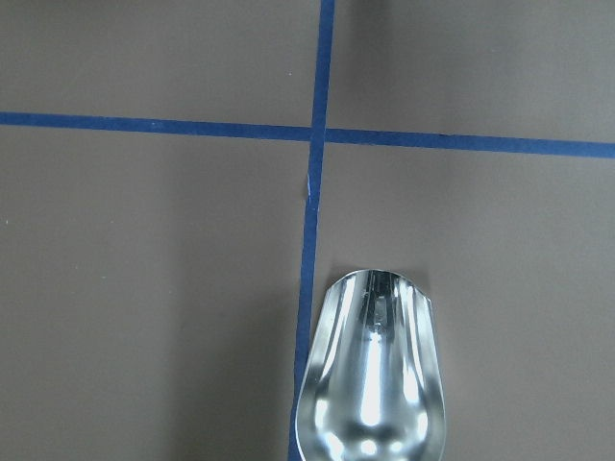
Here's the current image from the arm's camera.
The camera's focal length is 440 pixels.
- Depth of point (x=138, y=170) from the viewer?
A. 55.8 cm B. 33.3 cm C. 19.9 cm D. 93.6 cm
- B
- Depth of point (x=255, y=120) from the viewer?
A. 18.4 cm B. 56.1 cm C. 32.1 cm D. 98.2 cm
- C
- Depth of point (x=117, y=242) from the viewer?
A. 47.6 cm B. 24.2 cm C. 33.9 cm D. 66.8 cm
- C
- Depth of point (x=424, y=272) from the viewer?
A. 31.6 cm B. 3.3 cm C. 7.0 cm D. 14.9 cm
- A
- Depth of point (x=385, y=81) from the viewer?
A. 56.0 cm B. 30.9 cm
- B
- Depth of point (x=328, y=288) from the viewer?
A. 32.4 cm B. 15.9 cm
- A
